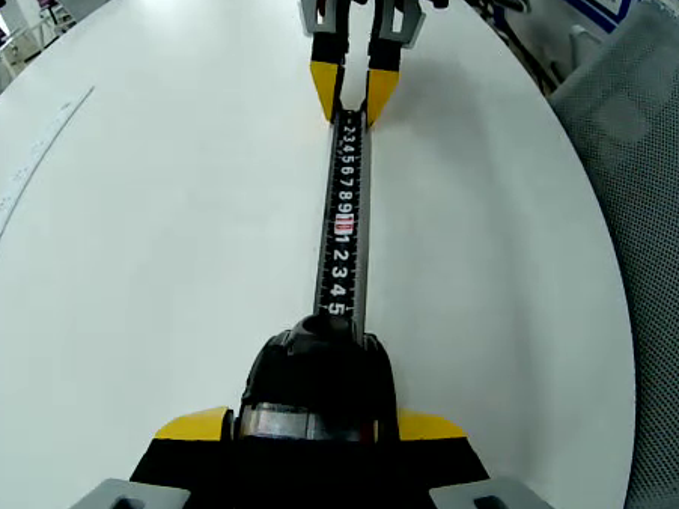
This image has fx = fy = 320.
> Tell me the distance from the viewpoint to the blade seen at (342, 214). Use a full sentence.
Along the camera's viewing axis, the blade seen at (342, 214) is 18.6 cm out.
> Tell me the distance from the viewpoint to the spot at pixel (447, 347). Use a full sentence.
Along the camera's viewing axis, the spot at pixel (447, 347) is 15.8 cm out.
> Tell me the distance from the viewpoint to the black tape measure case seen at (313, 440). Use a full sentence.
Along the camera's viewing axis, the black tape measure case seen at (313, 440) is 7.3 cm out.
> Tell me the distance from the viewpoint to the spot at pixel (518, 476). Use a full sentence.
Along the camera's viewing axis, the spot at pixel (518, 476) is 12.2 cm out.
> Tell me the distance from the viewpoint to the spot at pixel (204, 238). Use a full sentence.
Along the camera's viewing axis, the spot at pixel (204, 238) is 19.0 cm out.
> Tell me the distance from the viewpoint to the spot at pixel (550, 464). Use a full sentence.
Along the camera's viewing axis, the spot at pixel (550, 464) is 12.3 cm out.
